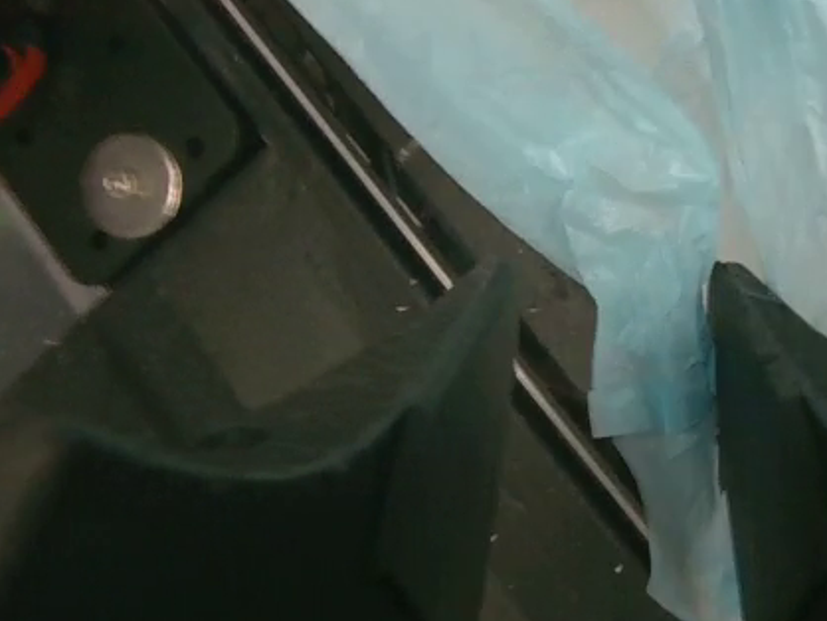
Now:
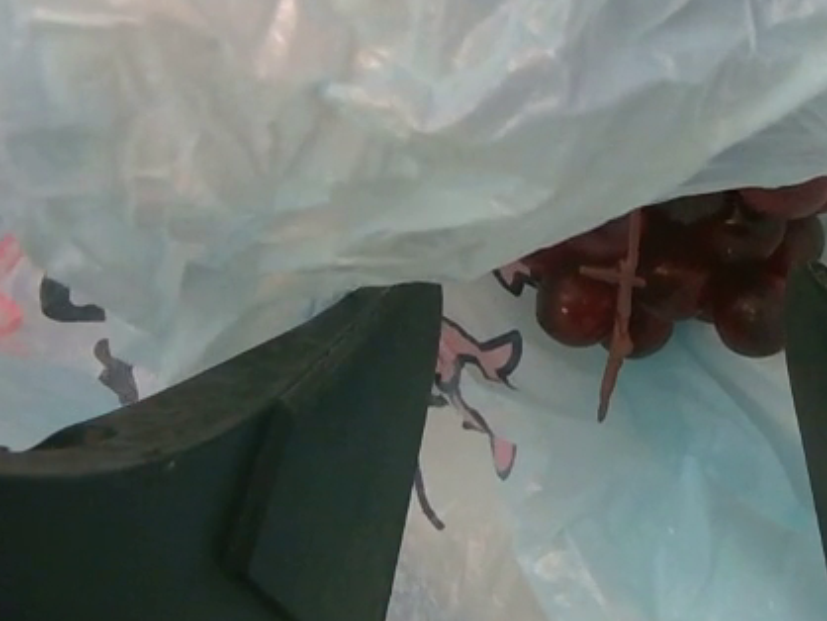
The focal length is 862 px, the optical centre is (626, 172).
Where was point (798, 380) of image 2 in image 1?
on the gripper
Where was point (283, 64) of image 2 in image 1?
out of view
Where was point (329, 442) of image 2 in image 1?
on the gripper
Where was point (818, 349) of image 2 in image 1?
on the gripper
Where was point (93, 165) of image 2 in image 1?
out of view
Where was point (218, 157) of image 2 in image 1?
out of view
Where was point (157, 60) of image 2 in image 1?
out of view
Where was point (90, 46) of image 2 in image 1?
out of view
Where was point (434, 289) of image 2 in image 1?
on the gripper
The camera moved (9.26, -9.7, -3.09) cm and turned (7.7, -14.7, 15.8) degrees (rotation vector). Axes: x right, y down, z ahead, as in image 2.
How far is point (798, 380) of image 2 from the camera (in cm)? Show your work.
Match in image 1: it moves with the camera, so can't triangulate
Depth by eye: about 13.7 cm
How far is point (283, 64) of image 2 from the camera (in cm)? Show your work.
Match in image 1: out of view, so can't triangulate
Depth by eye: about 13.7 cm
